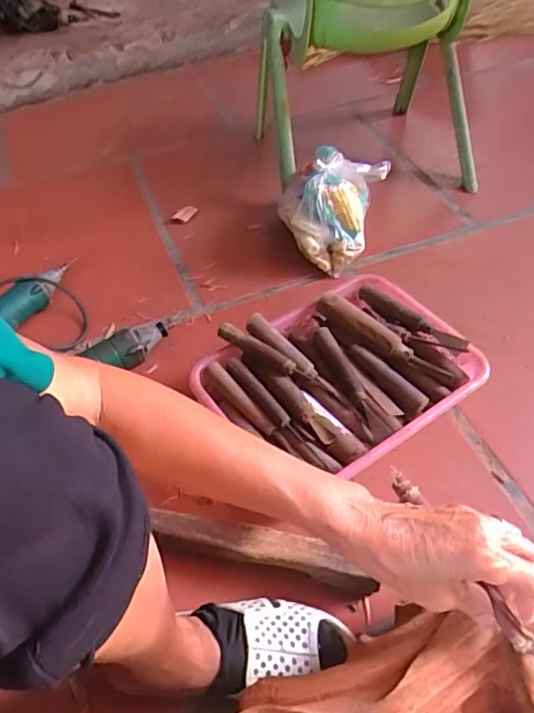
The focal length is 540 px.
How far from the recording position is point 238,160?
4.189 feet

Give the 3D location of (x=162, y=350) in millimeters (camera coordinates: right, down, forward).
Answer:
(-154, -8, 788)

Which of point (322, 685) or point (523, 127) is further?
point (523, 127)

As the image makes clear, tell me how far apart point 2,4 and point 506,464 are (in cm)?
150.3

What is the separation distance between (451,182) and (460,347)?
0.517 metres

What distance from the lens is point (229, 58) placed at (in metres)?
1.531

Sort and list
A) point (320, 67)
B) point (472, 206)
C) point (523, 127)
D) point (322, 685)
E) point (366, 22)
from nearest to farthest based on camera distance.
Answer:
point (322, 685) → point (366, 22) → point (472, 206) → point (523, 127) → point (320, 67)

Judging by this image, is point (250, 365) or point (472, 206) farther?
point (472, 206)

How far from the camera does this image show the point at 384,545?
14.22 inches

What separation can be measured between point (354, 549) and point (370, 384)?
32.7cm

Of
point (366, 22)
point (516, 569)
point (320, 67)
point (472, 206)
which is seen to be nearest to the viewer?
point (516, 569)

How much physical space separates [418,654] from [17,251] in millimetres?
910

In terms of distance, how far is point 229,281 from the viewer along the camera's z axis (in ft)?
2.997

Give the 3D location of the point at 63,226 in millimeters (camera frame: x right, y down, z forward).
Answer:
(-398, -254, 1048)

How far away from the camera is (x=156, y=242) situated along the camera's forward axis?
0.970 m

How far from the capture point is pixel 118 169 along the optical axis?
117.9cm

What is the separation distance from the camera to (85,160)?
122.7 centimetres

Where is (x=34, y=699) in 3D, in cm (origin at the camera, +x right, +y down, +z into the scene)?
(-22.6, 33.4, 52.2)

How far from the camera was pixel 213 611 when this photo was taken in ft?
1.721

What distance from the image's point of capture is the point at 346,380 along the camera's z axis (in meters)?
0.675

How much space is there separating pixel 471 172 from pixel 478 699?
0.918 metres

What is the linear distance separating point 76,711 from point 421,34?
1048 mm

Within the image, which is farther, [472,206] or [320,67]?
[320,67]
